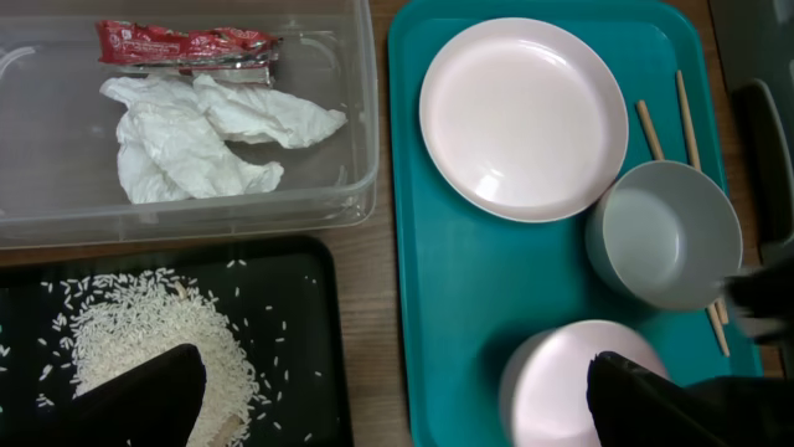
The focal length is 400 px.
how far left-right is the white tissue at [254, 113] relative to the hand
left: 10.6 centimetres
Could you work out how far sideways the hand must move to line up with the black tray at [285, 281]?
left: 8.9 centimetres
vertical offset of the white tissue at [254, 113] from the tool axis in the end effector's frame?
up: 1.5 centimetres
what's the forward distance to the small plate at [525, 118] from the fingertips along the tool axis
roughly 30.2 centimetres
How much approach distance remains between the fingertips and the black tray?
roughly 19.9 centimetres
Is the small plate at [525, 118] on the gripper's right or left side?
right
Along the line the hand is pointing, how far ahead of the fingertips does the white tissue at [254, 113] lie?
roughly 23.2 centimetres
